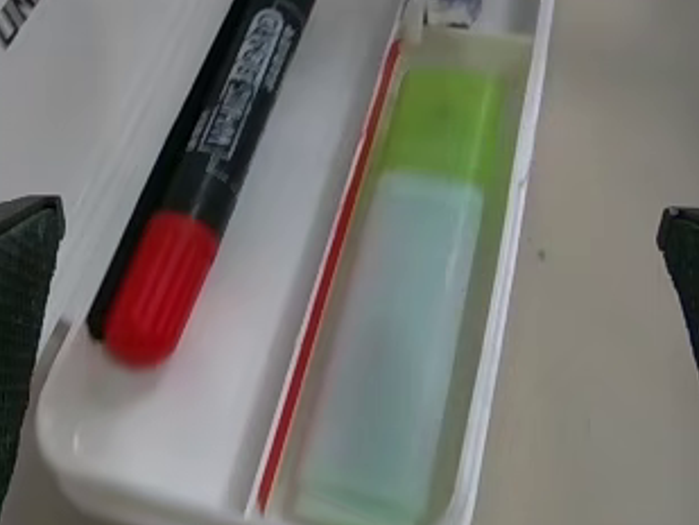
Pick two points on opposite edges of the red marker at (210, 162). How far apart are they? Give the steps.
True size ≈ 1.4 cm
Edge pixels: (186, 152), (242, 176)
Size in the image = √((242 − 186)² + (176 − 152)²) = 61 px
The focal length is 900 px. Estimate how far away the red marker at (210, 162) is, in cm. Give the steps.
Distance from the camera = focal length × true size / size in the image = 900 × 1.4 / 61 = 20.7 cm
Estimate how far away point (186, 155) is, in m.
0.21
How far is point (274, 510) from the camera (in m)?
0.17
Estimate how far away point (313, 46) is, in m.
0.25
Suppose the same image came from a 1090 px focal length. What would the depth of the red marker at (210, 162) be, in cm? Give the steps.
Distance from the camera = focal length × true size / size in the image = 1090 × 1.4 / 61 = 25.0 cm
